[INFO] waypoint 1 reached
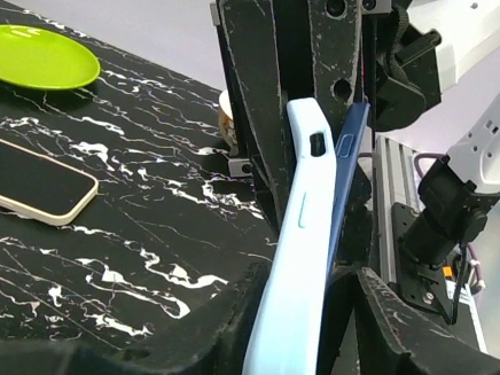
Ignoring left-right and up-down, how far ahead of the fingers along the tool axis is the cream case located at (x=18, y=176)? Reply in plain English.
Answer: Along the tool axis, the cream case located at (x=18, y=176) sits beyond the tool tip by 23 centimeters.
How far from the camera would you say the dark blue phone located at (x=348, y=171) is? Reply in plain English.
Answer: Looking through the camera, the dark blue phone located at (x=348, y=171) is about 14 centimeters away.
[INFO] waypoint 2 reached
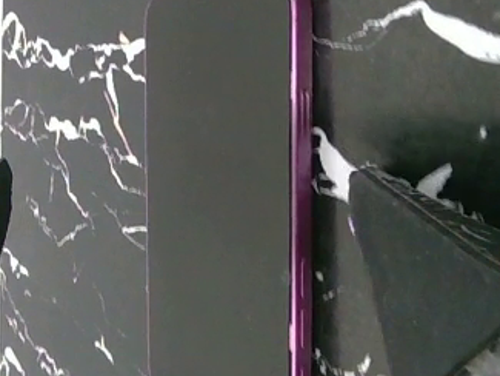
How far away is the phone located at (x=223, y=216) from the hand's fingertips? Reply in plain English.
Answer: From the fingertips, the distance to the phone located at (x=223, y=216) comes to 5 centimeters.
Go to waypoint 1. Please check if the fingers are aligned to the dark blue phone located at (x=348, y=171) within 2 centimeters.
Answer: no
